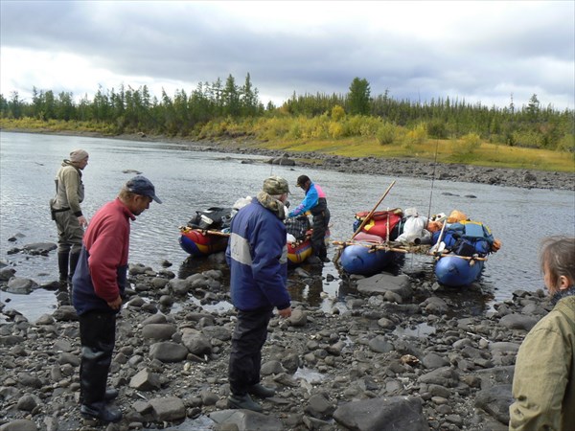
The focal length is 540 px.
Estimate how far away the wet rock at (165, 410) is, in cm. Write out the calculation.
Opposite edges: (152, 409), (186, 409)
Physical size ~ 33.4 cm
Size in pixels = 186 - 152 = 34 px
Depth = focal length * physical size / size in pixels = 540 * 33.4 / 34 = 530.5 cm
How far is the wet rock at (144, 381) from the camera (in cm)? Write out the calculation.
Opposite edges: (129, 382), (160, 382)
Physical size ~ 34.5 cm
Size in pixels = 160 - 129 = 31 px
Depth = focal length * physical size / size in pixels = 540 * 34.5 / 31 = 601.0 cm
